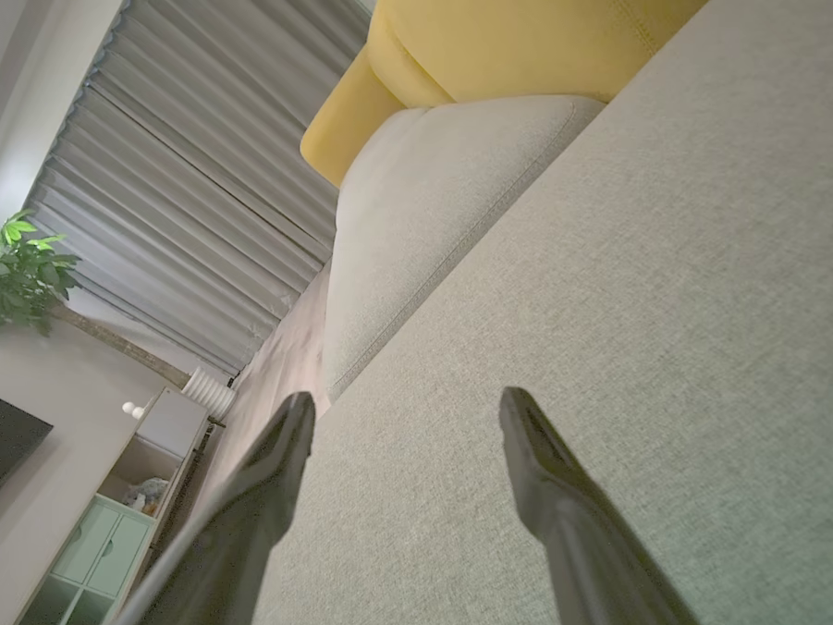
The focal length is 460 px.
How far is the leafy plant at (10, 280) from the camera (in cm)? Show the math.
Actual span: about 68.1 cm
Edge pixels: (8, 219), (12, 322)
Apparent span = sqrt((12 - 8)^2 + (322 - 219)^2) = 103 px
Depth = focal length * actual span / apparent span = 460 * 68.1 / 103 = 304.1 cm
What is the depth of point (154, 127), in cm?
326.4
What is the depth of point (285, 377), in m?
2.640
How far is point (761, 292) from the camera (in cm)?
17.0
